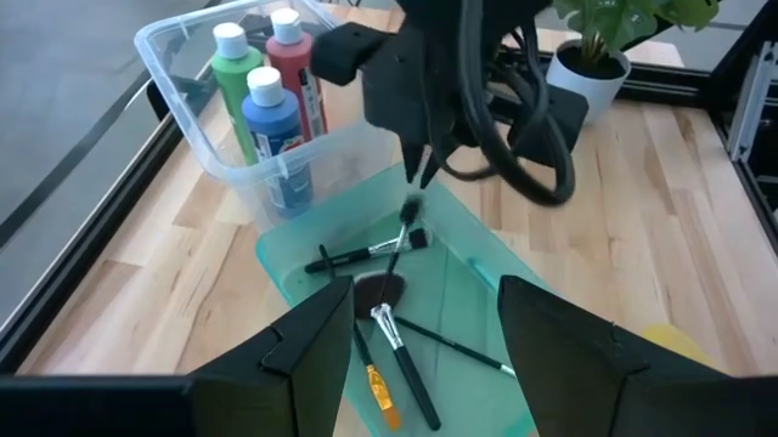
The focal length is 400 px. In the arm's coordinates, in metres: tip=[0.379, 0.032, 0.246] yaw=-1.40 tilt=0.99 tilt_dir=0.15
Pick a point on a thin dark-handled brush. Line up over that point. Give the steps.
Thin dark-handled brush: at (405, 237)
Where the gripper would land: below the image
Error right in the image ≈ 0.011 m
Error up in the image ≈ 0.198 m
Image right, in the arm's axes = (cos(yaw), sin(yaw)) = (cos(-1.40), sin(-1.40)) = (0.170, -0.985)
Image up, in the arm's axes = (-sin(yaw), cos(yaw)) = (0.985, 0.170)
Move = error right × image right + error up × image up = 0.011 × (0.170, -0.985) + 0.198 × (0.985, 0.170) = (0.197, 0.023) m
New position = tip + move = (0.379, 0.032) + (0.197, 0.023) = (0.576, 0.055) m
Length of the move = √(0.197² + 0.023²) = 0.198 m
Lined up before moving (within 0.02 m)? 0.198 ≥ 0.02, so no
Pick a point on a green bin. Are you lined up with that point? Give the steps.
Green bin: at (292, 270)
Where the gripper would land: below the image
Error right in the image ≈ -0.107 m
Error up in the image ≈ 0.154 m
Image right, in the arm's axes = (cos(yaw), sin(yaw)) = (cos(-1.40), sin(-1.40)) = (0.170, -0.985)
Image up, in the arm's axes = (-sin(yaw), cos(yaw)) = (0.985, 0.170)
Move = error right × image right + error up × image up = -0.107 × (0.170, -0.985) + 0.154 × (0.985, 0.170) = (0.133, 0.132) m
New position = tip + move = (0.379, 0.032) + (0.133, 0.132) = (0.512, 0.164) m
Length of the move = √(0.133² + 0.132²) = 0.187 m
Lined up (within 0.02 m)? 0.187 ≥ 0.02, so no
